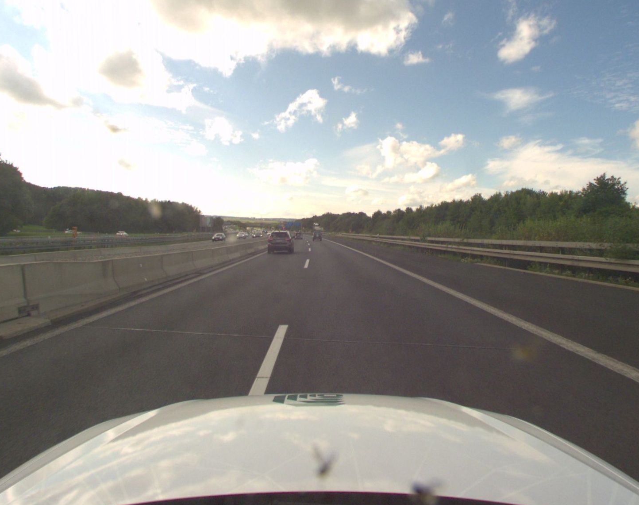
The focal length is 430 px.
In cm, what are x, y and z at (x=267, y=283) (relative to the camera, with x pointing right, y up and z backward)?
(-164, -92, -1329)

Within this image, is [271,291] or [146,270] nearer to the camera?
[271,291]

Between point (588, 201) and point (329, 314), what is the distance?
5338cm

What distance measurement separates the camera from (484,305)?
348 inches

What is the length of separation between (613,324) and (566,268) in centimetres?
940

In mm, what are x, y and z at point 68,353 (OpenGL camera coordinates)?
(-3277, -1286, -5511)

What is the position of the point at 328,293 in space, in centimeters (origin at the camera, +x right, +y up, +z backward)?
(20, -100, -1088)

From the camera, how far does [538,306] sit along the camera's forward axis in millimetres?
8613

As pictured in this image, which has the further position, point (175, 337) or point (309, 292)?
point (309, 292)

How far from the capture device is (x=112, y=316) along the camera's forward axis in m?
7.91

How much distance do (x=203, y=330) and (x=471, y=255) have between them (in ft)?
55.5

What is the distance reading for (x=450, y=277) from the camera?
14.3 m

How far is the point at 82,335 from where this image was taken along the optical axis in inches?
256

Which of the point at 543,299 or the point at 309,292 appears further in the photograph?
the point at 309,292

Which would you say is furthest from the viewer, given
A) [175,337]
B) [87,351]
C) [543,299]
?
[543,299]

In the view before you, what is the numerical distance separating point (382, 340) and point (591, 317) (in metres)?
4.04

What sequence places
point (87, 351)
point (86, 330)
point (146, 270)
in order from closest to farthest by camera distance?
point (87, 351)
point (86, 330)
point (146, 270)

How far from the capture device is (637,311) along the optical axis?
26.6 feet

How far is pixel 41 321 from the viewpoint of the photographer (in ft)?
23.7

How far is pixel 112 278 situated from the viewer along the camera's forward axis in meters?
11.0

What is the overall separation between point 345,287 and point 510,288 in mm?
4295

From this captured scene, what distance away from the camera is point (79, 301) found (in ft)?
29.9

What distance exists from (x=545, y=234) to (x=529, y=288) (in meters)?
5.43
